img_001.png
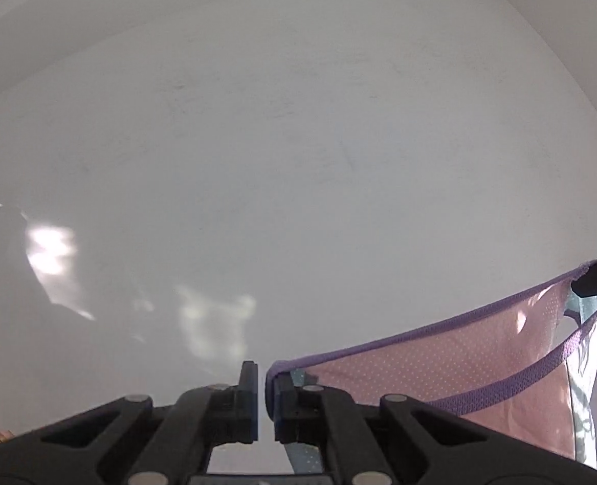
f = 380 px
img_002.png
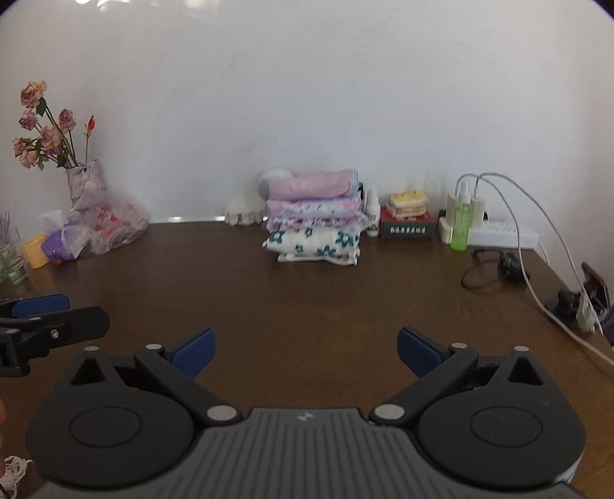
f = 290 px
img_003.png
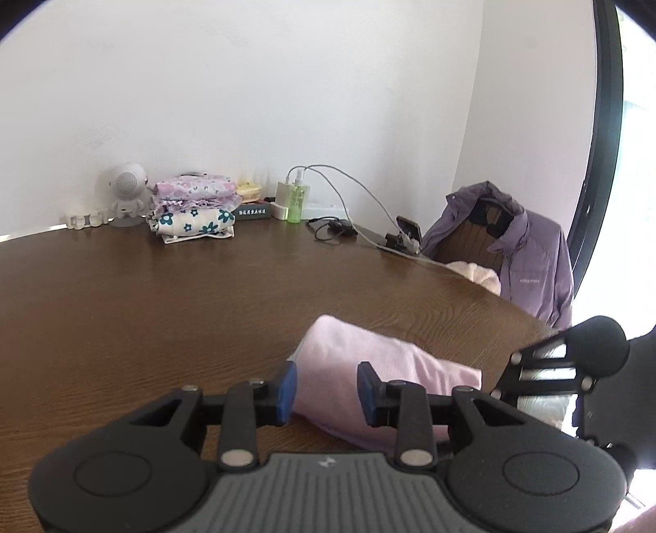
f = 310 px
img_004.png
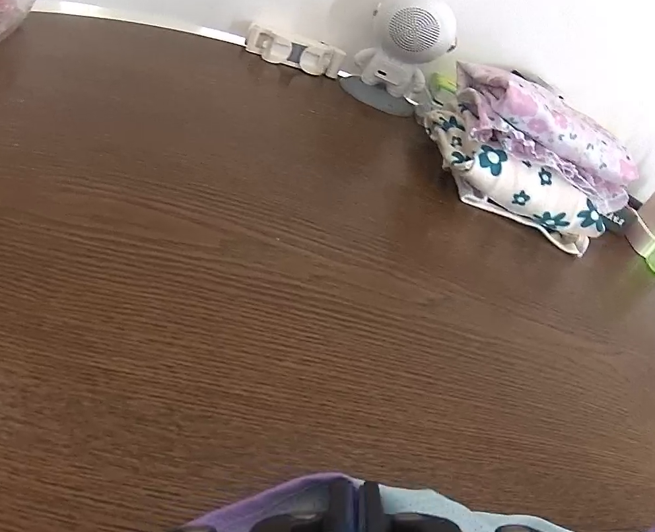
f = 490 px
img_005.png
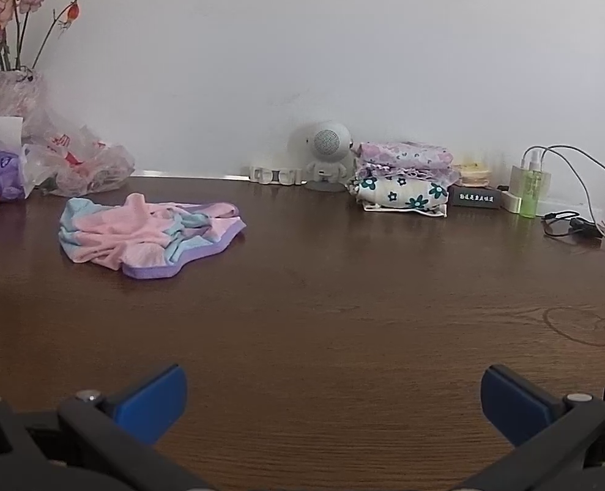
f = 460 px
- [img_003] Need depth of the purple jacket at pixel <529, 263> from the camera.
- 75.5 cm
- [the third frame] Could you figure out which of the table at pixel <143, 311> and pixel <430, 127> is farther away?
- Pixel <430, 127>
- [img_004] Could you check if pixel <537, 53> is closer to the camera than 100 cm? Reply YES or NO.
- YES
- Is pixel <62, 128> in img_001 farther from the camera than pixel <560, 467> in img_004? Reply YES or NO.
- YES
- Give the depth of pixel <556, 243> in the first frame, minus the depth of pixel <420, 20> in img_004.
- 44.5 cm
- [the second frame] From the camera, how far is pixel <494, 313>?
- 30.7 cm
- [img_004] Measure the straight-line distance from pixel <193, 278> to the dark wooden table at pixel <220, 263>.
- 1.8 cm
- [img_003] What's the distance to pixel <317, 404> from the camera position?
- 19.9 cm
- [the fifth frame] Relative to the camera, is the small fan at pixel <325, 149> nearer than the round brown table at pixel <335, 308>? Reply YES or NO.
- NO
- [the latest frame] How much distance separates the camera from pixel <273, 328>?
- 32.7 cm
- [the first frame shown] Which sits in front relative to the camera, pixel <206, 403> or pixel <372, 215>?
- Pixel <206, 403>
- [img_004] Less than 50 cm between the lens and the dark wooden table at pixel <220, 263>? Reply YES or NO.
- YES
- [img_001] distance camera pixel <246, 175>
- 93.3 cm
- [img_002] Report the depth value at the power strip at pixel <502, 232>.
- 45.4 cm
